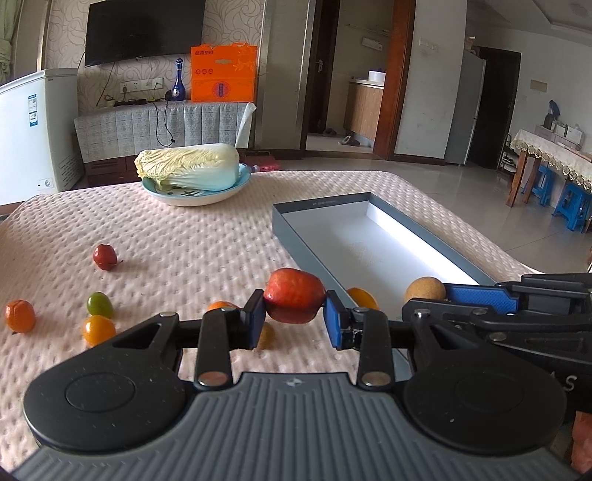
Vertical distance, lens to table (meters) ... 0.21
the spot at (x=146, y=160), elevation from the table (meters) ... 0.06
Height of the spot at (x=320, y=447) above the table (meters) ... 0.15
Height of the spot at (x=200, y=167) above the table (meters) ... 0.06
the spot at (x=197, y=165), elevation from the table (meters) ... 0.06
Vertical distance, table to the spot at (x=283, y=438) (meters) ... 0.15
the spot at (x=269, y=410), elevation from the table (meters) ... 0.15
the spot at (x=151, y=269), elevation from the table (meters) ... 0.00
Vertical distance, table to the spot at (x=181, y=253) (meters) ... 0.00
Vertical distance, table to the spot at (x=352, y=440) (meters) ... 0.15
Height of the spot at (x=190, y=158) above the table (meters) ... 0.07
